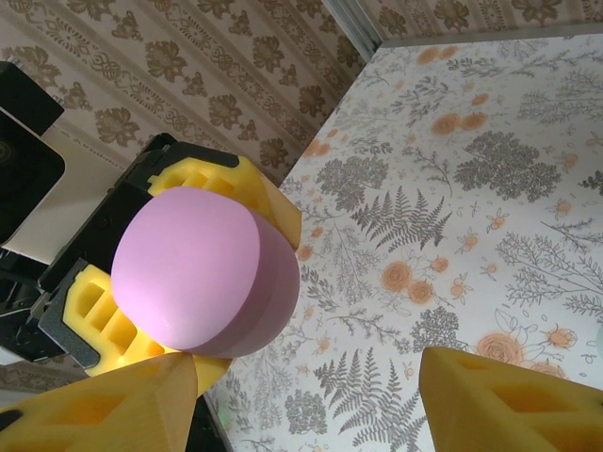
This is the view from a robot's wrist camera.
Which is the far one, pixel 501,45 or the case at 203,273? pixel 501,45
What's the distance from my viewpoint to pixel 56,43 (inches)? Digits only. 21.7
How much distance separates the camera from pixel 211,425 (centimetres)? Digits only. 53.5
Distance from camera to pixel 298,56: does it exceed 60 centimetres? Yep.
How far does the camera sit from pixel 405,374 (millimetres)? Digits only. 397
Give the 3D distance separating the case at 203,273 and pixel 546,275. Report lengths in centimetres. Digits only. 37.1
